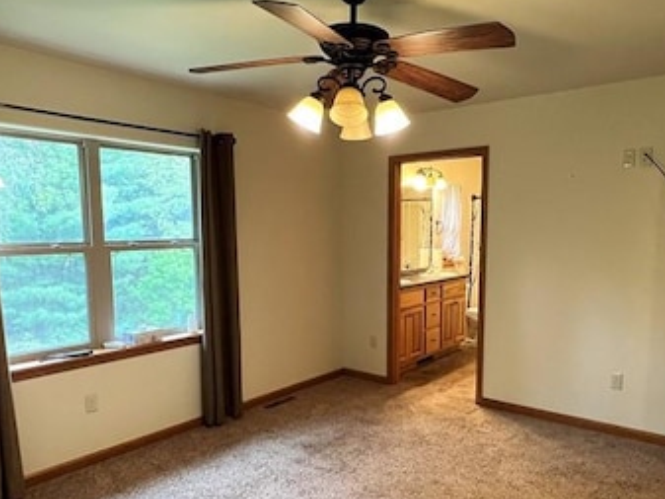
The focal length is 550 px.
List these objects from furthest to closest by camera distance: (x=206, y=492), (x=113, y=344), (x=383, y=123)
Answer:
(x=113, y=344) > (x=206, y=492) > (x=383, y=123)

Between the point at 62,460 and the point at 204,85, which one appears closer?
the point at 62,460

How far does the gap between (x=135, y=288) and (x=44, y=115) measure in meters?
1.17

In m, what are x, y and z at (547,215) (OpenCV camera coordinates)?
(1.54, -0.23, 3.92)

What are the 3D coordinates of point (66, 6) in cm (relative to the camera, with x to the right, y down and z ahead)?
(-113, -102, 245)

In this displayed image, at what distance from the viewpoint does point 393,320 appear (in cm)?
482

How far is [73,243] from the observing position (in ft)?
10.9

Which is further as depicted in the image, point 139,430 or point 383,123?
point 139,430

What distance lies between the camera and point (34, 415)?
306cm

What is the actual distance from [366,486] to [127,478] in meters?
1.38

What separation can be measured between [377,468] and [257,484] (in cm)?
71

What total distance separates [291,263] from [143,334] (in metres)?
1.38

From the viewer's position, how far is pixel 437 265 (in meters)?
6.76

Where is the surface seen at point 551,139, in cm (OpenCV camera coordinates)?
(154, -76, 387)

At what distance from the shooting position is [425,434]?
3697 millimetres

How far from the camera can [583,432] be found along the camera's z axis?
12.1ft

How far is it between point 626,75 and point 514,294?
1.62 m

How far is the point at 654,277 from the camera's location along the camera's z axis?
137 inches

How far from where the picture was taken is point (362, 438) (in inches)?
144

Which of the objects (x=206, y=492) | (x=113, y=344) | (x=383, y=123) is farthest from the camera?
(x=113, y=344)

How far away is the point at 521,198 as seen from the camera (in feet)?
13.2

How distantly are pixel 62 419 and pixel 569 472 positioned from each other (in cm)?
297
